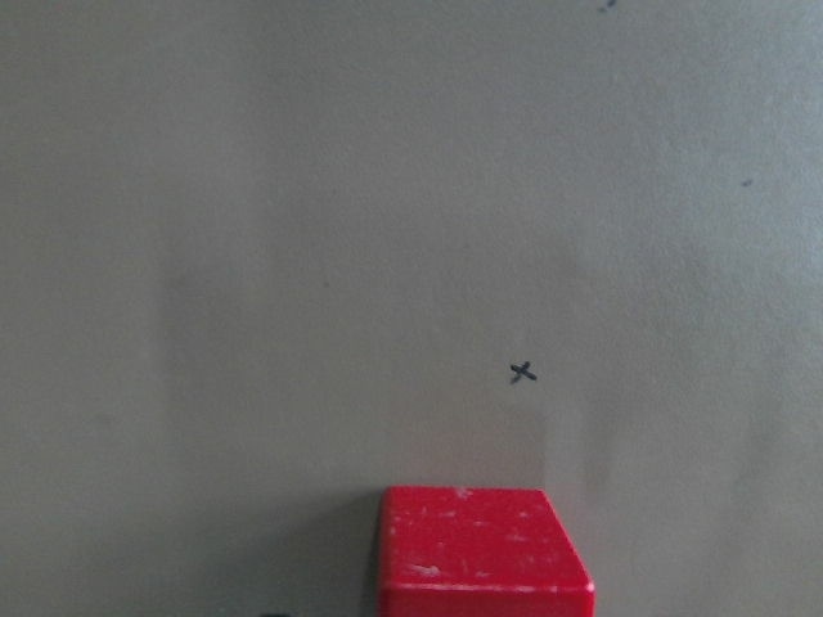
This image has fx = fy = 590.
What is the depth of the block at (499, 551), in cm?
14.9
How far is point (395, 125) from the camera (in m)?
0.17
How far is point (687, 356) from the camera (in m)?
0.18
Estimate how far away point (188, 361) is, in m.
0.18
